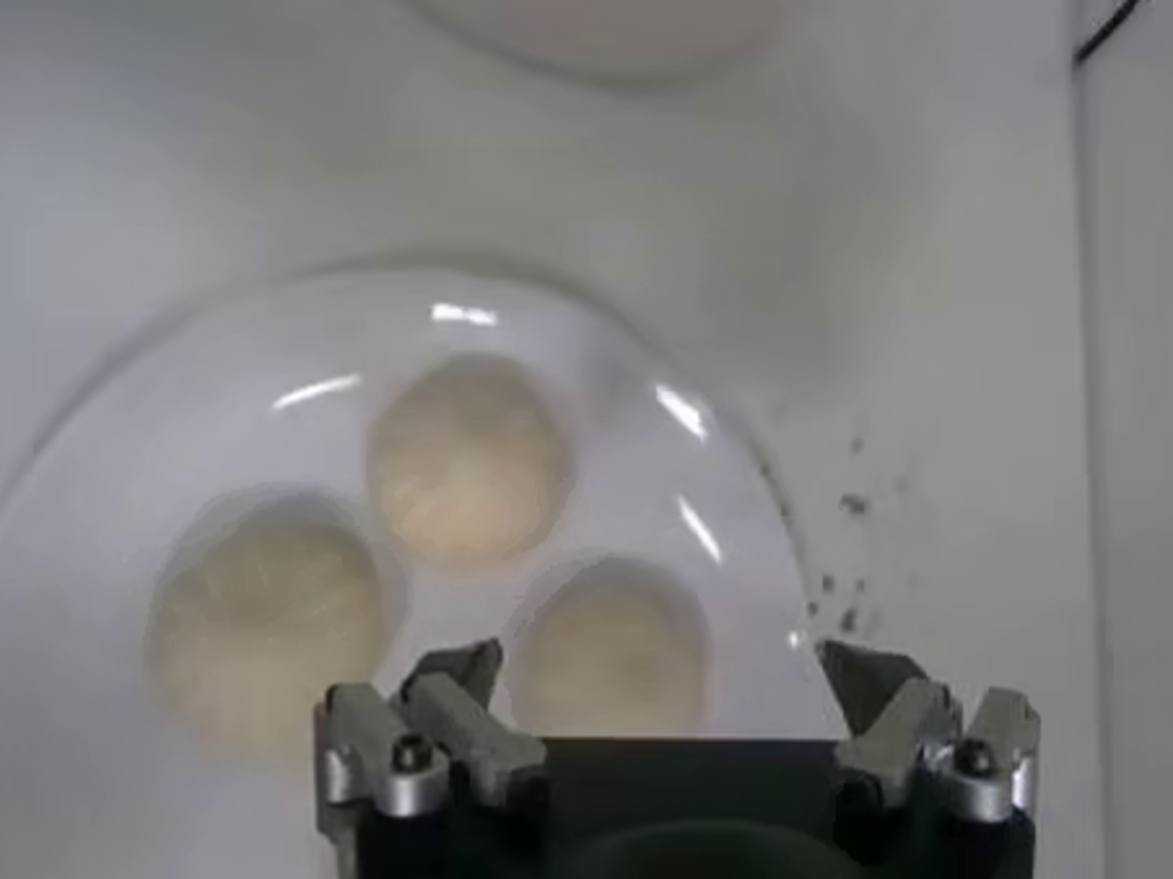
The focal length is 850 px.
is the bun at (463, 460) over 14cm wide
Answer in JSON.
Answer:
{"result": false}
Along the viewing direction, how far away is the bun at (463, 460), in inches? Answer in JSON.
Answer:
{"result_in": 13.5}
